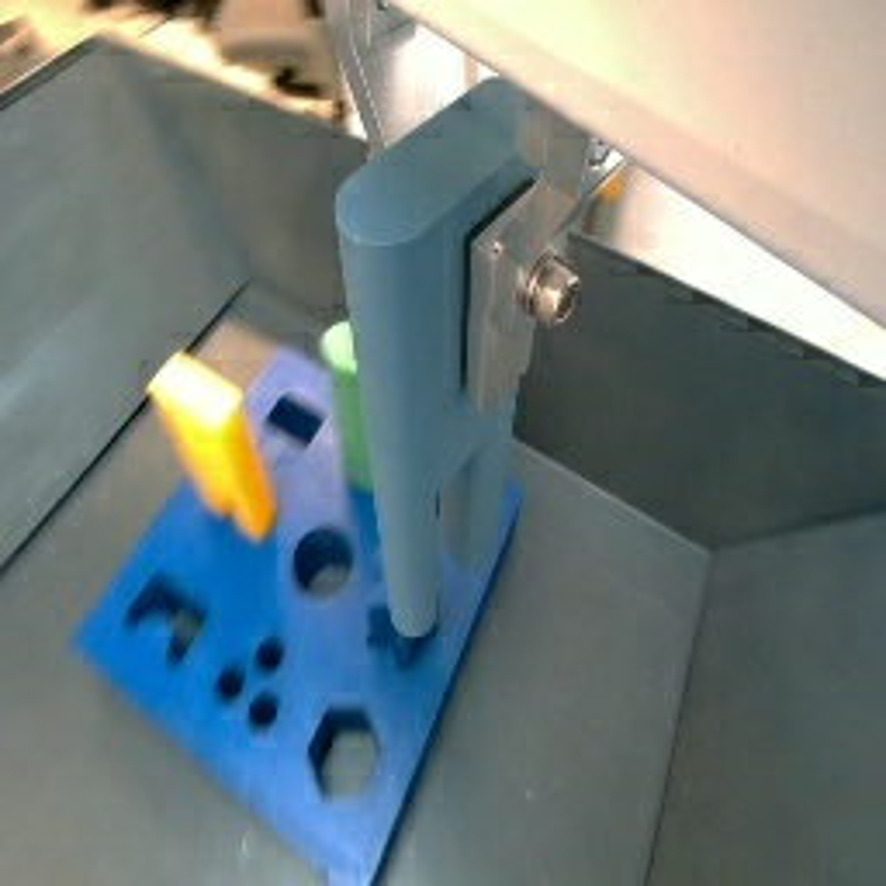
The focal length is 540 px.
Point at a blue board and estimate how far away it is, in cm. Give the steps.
Pixel: (271, 676)
Edge pixels: (162, 512), (444, 700)
Apparent size = sqrt((444 - 162)**2 + (700 - 512)**2) = 339 px
Real size ~ 22.7 cm
Distance from the camera = focal length * real size / apparent size = 540 * 22.7 / 339 = 36.2 cm
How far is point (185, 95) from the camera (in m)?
0.497
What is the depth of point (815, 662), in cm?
33.6
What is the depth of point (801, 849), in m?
0.289
